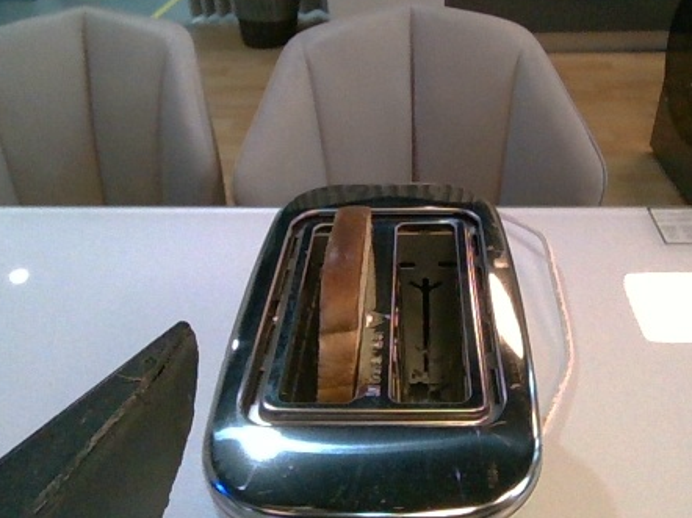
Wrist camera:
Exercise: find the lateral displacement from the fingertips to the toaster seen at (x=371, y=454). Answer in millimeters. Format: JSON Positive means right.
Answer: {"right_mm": -21}
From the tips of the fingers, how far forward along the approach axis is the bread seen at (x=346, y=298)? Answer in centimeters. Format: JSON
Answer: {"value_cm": 15.9}
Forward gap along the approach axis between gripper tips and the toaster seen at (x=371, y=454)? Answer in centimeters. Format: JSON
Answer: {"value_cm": 10.0}
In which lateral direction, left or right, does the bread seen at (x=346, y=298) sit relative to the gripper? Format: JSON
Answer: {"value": "left"}
